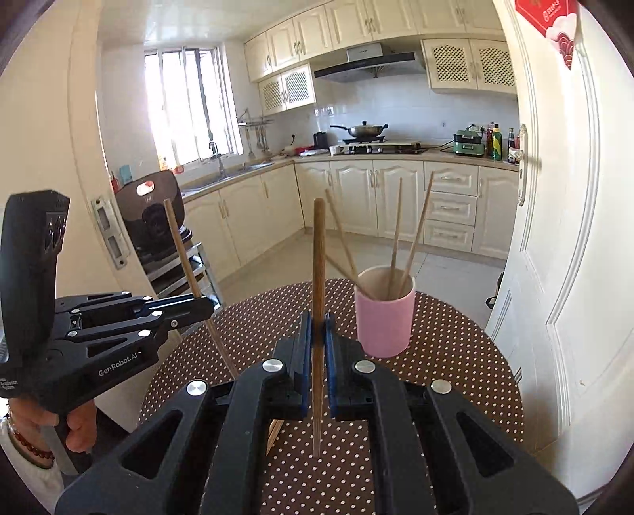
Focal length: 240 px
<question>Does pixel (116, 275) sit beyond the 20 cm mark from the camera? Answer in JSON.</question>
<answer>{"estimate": true}</answer>
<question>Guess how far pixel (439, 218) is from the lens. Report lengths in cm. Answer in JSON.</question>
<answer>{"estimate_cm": 160.3}</answer>
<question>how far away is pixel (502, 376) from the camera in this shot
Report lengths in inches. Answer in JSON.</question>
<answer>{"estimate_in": 9.1}</answer>
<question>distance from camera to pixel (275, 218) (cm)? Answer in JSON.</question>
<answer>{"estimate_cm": 208.5}</answer>
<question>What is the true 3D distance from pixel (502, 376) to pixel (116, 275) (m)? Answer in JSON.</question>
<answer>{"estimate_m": 0.651}</answer>
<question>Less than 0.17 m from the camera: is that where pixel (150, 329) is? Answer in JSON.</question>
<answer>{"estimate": true}</answer>
